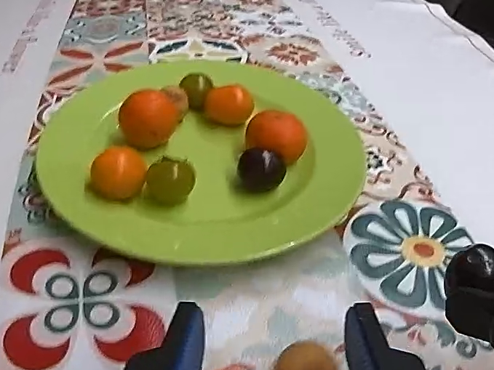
<question>quick one: does the green plate located at x=225, y=223 move right or left to get to the large orange located at x=148, y=115?</question>
<answer>left</answer>
<question>Estimate the width of the large orange located at x=148, y=115: is it above 7 cm? True or false?</question>
<answer>false</answer>
<question>Measured from the green plate located at x=225, y=223, is the large orange located at x=148, y=115 up or down in the camera frame?</question>
<answer>up</answer>
